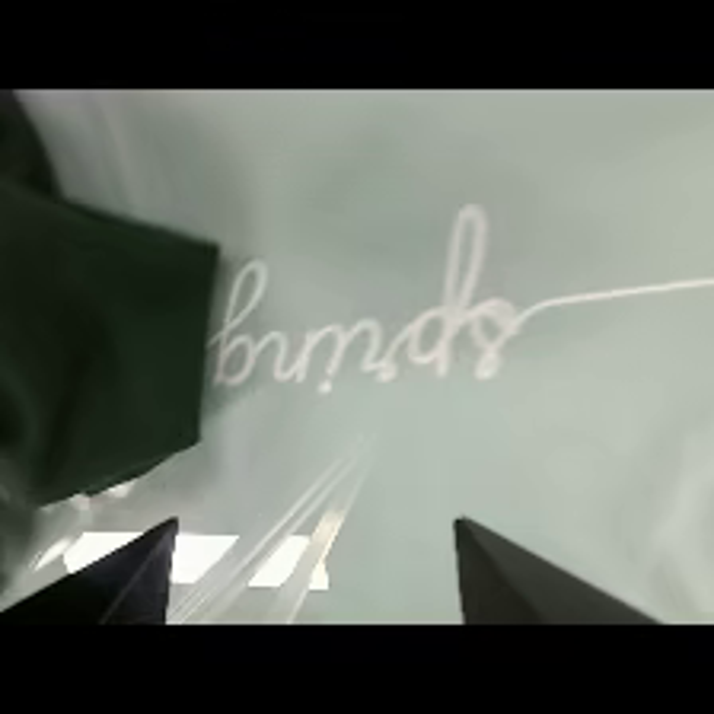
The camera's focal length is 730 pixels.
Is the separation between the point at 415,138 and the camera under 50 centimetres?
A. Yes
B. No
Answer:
A
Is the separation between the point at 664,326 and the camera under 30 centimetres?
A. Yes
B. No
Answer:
A
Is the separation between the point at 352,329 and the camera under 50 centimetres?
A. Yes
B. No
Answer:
A
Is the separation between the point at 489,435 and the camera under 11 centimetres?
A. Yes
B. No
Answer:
B
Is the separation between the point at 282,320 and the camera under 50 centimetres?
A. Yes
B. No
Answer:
A
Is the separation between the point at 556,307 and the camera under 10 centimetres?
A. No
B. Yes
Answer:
A
